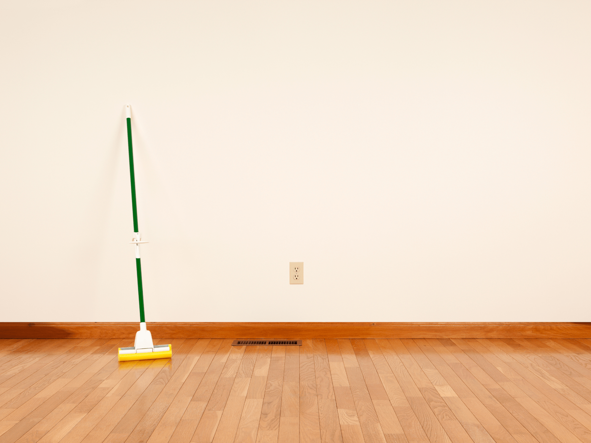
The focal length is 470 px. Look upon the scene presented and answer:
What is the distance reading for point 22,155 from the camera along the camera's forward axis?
7.27 feet

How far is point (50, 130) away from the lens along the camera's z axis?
220 centimetres

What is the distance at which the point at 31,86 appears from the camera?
2188 millimetres

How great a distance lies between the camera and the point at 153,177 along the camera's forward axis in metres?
2.20

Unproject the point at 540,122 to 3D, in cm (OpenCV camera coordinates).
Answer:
(114, -46, 217)

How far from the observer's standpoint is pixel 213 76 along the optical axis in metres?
2.16

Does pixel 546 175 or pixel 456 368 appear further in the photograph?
pixel 546 175

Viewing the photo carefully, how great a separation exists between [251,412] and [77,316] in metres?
1.24

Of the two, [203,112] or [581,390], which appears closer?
[581,390]

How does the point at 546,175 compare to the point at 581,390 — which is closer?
the point at 581,390

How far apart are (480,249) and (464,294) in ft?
0.76

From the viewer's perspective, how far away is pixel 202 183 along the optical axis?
86.5 inches

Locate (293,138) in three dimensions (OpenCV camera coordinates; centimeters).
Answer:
(-1, -39, 218)

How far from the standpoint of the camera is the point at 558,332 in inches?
86.6

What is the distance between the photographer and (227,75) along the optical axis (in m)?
2.16

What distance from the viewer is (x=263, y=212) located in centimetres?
220

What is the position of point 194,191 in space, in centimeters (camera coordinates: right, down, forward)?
(-47, -14, 220)

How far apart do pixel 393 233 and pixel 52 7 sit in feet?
6.23

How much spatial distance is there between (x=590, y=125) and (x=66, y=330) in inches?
105

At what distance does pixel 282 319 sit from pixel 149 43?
1.43m

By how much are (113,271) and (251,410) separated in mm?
1126
